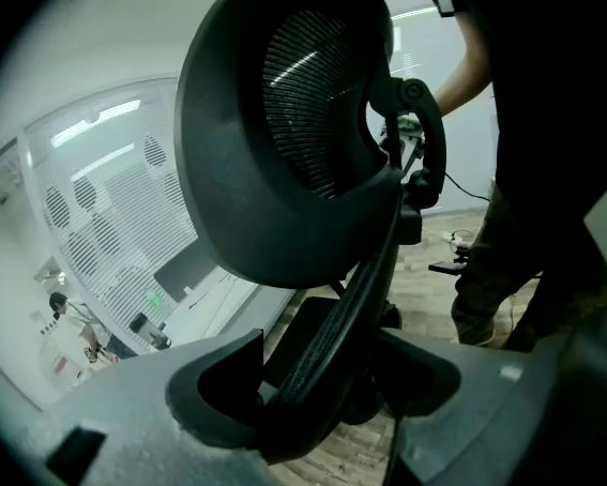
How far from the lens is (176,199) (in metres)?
0.990

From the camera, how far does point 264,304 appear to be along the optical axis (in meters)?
1.440

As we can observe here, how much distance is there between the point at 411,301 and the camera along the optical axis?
0.992 meters

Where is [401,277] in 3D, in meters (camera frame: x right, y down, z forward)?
(0.833, 0.292, 1.205)

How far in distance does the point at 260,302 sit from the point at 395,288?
3.880ft

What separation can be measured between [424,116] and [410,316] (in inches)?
45.32

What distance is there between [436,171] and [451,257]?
1347 millimetres

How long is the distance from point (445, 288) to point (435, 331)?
36.1 cm

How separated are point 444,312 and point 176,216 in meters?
1.937

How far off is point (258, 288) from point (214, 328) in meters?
0.251

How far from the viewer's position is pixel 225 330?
563 mm

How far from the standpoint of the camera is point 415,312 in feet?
2.980

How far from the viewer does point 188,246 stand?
992mm

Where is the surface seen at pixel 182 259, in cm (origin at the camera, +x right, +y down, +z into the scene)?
(-79.7, 10.0, 94.0)

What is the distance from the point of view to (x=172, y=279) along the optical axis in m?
0.866

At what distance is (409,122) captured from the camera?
0.825 ft

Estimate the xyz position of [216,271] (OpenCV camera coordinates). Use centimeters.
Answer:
(-59.3, 18.7, 103.4)

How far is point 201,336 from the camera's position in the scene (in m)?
0.520
